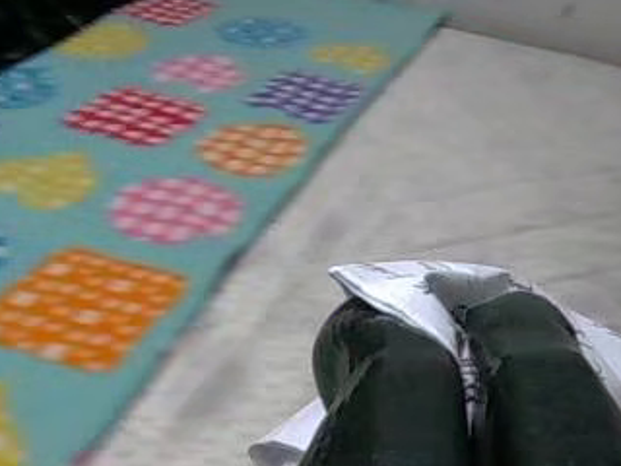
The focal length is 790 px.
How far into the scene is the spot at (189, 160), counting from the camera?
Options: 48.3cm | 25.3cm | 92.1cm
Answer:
92.1cm
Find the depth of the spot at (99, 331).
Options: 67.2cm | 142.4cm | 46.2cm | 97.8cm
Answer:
67.2cm
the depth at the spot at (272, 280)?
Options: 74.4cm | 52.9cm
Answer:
74.4cm
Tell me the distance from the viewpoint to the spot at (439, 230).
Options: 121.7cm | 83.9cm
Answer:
83.9cm
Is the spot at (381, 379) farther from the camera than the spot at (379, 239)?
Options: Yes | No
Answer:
No
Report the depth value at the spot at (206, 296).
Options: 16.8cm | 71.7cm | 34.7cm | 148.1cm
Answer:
71.7cm
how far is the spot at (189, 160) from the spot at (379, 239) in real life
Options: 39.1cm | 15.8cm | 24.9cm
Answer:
24.9cm
